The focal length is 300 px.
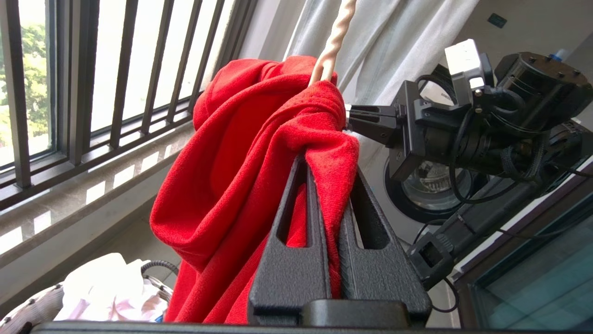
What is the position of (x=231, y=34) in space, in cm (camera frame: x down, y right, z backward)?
(-57.4, -26.4, -125.8)

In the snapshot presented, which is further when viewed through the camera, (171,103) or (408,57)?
(171,103)

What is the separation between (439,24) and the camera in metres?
0.653

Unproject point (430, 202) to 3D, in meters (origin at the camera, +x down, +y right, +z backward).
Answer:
(0.162, 0.699, -1.553)

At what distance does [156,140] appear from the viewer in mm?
1113

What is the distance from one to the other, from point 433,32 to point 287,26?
820mm

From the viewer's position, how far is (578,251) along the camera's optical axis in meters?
1.238

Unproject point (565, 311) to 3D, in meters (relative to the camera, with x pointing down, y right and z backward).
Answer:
(0.557, 1.081, -1.196)

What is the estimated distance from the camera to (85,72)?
699mm

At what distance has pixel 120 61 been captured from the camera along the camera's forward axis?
30.15 inches

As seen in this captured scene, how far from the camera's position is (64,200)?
2.591ft

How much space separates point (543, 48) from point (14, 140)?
230.7 centimetres

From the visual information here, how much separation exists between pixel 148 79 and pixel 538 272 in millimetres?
1771

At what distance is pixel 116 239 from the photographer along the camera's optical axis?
1.037 m

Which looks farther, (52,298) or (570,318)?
(570,318)

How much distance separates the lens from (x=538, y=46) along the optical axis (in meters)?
1.667

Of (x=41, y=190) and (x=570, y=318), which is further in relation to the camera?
(x=570, y=318)

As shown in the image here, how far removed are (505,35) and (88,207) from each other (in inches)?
85.67

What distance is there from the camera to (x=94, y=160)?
84.6 cm

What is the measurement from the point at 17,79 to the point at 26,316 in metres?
0.439

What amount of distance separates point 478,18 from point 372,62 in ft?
4.659

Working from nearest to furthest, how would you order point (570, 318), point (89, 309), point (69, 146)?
point (89, 309), point (69, 146), point (570, 318)

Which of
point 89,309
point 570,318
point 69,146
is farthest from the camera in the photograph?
point 570,318
